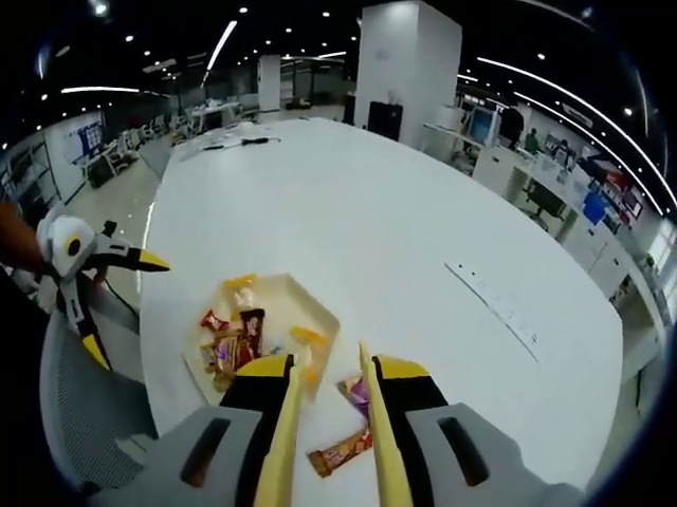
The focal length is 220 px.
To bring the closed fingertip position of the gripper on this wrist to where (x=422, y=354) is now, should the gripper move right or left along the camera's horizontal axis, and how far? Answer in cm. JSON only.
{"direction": "right", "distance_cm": 11.6}

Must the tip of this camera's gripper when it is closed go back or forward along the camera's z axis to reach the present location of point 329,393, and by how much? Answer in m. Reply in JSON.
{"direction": "forward", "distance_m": 0.115}

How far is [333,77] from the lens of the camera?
4.511 metres

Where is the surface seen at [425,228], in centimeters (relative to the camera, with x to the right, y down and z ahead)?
(22.1, -7.1, 50.7)

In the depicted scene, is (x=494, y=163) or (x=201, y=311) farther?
(x=494, y=163)

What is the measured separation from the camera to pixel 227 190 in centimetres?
59.9

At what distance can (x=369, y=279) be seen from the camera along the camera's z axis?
38.4 cm

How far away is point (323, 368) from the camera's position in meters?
0.238

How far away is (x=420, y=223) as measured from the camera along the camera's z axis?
51.9 centimetres

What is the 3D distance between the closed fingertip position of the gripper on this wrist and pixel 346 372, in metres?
0.166

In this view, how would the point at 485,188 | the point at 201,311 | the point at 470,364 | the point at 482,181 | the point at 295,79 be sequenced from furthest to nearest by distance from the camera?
1. the point at 295,79
2. the point at 482,181
3. the point at 485,188
4. the point at 201,311
5. the point at 470,364

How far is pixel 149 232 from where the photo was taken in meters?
0.446

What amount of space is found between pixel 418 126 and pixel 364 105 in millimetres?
849

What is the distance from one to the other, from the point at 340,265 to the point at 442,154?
2.832 meters

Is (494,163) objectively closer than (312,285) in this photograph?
No

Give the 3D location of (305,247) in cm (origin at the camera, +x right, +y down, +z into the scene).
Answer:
(-5.7, -2.0, 43.2)

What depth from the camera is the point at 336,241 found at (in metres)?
0.451

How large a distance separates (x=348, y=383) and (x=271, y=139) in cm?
115.7

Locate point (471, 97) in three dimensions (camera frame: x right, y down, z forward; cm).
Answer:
(336.8, -396.1, 365.4)

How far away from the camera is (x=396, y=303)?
1.141ft

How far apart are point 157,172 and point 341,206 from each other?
86.2cm

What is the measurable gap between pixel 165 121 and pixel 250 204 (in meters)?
6.382

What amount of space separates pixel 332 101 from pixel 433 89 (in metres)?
3.836

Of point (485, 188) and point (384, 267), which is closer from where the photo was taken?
point (384, 267)

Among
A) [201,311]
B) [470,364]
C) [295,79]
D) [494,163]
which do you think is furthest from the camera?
[295,79]

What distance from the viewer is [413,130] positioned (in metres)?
2.333

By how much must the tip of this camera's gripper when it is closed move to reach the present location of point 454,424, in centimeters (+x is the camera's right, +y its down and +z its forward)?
(2.6, -0.4, -8.0)
